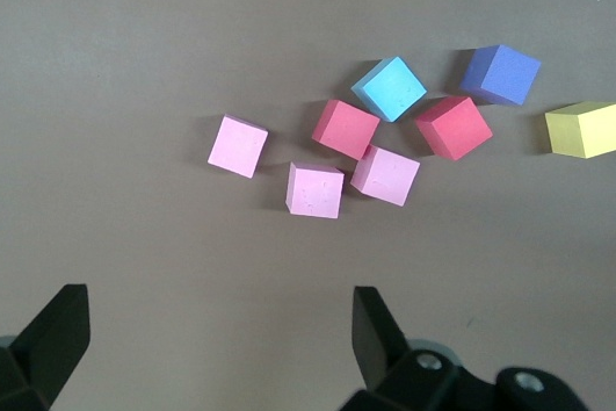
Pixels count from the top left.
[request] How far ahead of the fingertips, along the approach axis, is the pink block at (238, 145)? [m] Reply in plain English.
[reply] Ignoring sideways offset, the pink block at (238, 145) is ahead of the fingertips along the gripper's pointing direction by 0.413 m.
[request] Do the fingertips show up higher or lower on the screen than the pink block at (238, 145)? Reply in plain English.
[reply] The fingertips are lower in the frame.
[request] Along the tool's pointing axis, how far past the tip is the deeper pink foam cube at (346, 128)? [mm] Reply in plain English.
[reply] The remaining forward travel before the fingers are even with the deeper pink foam cube at (346, 128) is 418 mm.
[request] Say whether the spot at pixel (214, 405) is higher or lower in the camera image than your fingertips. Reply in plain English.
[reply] In the camera image, the spot at pixel (214, 405) appears lower than the fingertips.
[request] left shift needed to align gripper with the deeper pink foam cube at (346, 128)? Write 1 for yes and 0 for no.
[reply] 0
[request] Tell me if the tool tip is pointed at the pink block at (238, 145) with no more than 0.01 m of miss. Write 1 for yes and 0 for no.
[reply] 0
